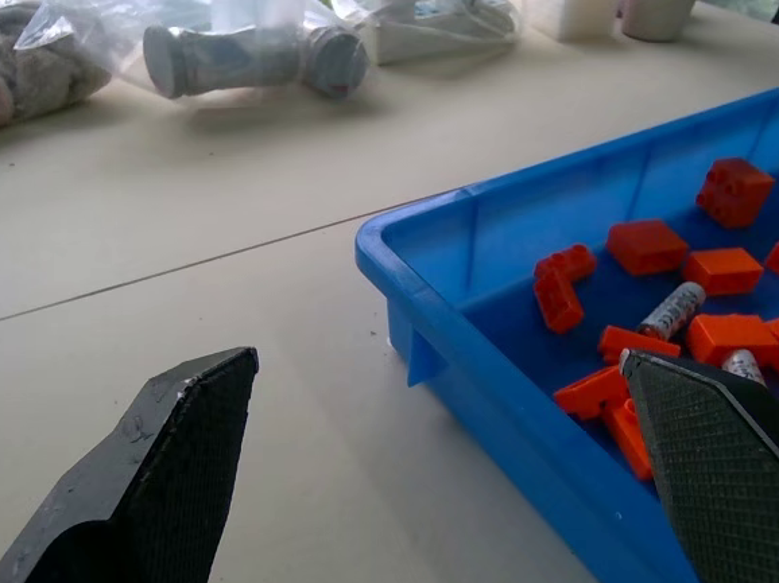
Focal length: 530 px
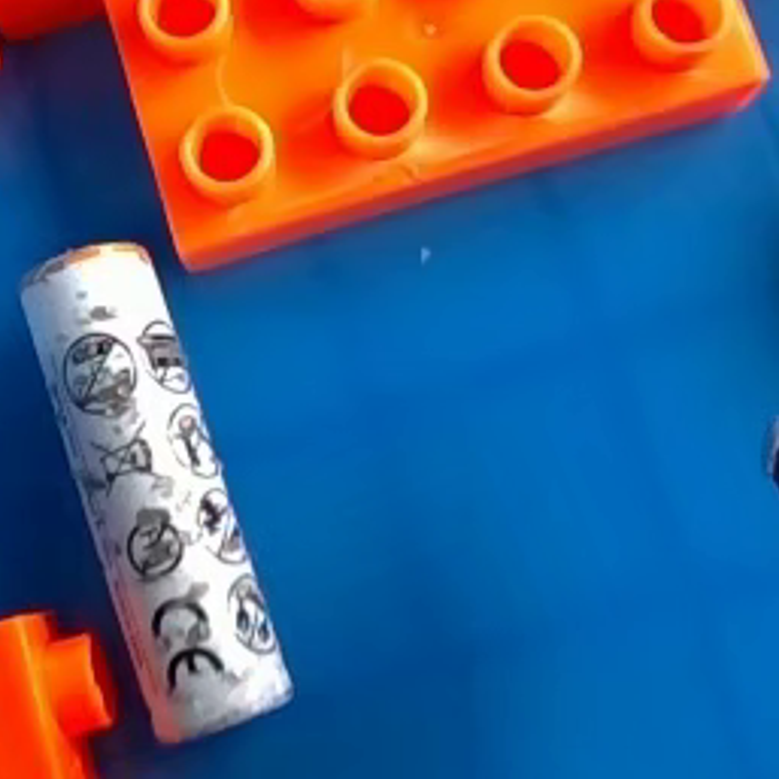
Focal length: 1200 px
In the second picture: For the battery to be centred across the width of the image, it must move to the right.
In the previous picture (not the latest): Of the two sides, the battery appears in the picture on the right.
